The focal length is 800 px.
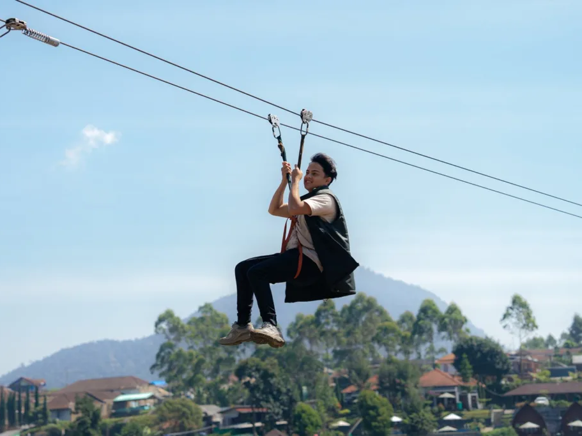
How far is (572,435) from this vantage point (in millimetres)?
77692

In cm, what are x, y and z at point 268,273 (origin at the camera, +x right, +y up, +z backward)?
(-25, -61, -874)

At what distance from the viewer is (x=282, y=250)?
8.95m

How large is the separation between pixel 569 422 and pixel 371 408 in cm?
1940

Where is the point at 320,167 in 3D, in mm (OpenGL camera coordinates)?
(328, 564, -8906)

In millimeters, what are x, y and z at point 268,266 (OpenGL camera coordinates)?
(-252, -533, -8739)

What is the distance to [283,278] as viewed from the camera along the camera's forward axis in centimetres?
887

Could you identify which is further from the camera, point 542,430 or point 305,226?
point 542,430

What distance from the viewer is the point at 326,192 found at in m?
8.70

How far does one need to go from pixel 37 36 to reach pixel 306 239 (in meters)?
3.64

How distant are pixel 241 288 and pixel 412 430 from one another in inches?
2920

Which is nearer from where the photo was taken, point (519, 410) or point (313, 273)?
point (313, 273)

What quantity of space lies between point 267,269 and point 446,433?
75.0m

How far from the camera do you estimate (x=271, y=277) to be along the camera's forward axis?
28.7 feet

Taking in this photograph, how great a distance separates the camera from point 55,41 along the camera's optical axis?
8.53 metres

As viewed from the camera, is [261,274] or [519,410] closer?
[261,274]

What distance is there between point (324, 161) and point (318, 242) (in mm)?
949

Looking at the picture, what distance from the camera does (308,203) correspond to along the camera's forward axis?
8.38 meters

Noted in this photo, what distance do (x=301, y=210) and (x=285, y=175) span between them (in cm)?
61

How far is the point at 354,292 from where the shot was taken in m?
9.02

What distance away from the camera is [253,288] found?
8.70 m
